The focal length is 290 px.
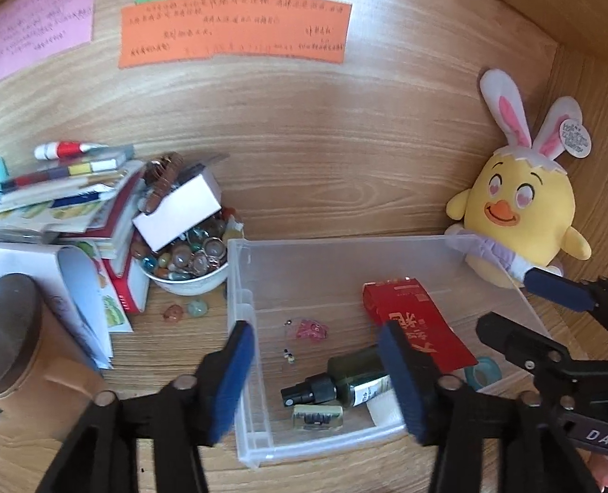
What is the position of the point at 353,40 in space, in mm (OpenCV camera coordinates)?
(44, -197, 219)

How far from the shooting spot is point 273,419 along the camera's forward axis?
0.192 metres

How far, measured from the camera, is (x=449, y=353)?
7.25 inches

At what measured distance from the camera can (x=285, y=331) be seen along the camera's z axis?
0.255 metres

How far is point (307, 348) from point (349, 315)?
5.7 centimetres

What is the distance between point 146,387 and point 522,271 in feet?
1.246

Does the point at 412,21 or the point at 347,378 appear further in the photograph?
the point at 412,21

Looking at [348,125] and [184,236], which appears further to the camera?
[348,125]

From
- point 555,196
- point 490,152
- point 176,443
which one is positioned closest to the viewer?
point 176,443

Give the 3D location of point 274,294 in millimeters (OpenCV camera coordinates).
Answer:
(-28, 46, 272)

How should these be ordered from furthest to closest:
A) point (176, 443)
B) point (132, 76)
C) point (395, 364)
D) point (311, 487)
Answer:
point (132, 76), point (311, 487), point (395, 364), point (176, 443)

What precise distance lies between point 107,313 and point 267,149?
224mm

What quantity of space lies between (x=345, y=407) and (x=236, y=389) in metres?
0.129

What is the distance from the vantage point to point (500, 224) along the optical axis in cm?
27.3

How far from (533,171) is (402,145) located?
16.2cm

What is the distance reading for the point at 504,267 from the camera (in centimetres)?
25.2

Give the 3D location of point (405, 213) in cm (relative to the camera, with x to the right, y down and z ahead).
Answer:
(13.8, -4.6, 37.7)

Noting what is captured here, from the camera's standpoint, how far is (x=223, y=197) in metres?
0.301

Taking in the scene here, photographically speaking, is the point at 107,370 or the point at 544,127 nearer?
the point at 107,370

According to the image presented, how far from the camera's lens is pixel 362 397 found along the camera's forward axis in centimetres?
17.8

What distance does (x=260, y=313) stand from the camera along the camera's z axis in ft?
0.876

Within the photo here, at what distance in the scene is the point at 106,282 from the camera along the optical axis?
198 millimetres

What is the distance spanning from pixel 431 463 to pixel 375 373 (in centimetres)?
10.0
